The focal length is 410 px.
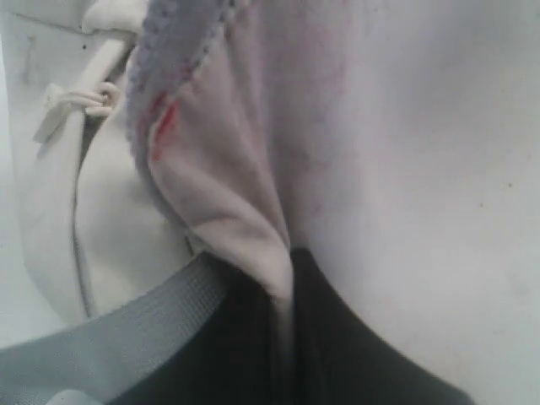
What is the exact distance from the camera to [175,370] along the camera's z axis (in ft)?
0.217

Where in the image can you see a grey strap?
[127,330]

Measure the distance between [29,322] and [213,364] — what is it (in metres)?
0.171

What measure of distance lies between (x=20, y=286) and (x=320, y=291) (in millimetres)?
169

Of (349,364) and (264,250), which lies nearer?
(349,364)

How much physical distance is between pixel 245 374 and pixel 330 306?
0.026m

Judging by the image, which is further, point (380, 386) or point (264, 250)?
point (264, 250)

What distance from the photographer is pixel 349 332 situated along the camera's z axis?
0.078 metres

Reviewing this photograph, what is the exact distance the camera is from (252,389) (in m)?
0.062

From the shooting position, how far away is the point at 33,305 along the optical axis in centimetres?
19.9

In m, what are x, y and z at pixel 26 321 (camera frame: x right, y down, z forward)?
(-0.114, 0.065, 0.198)

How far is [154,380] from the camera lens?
0.063 meters

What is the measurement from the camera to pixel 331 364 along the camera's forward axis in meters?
0.067

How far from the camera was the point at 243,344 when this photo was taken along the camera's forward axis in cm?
7.4

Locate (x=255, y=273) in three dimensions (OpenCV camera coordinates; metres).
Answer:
(-0.003, 0.022, 0.102)

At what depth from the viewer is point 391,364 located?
0.218ft
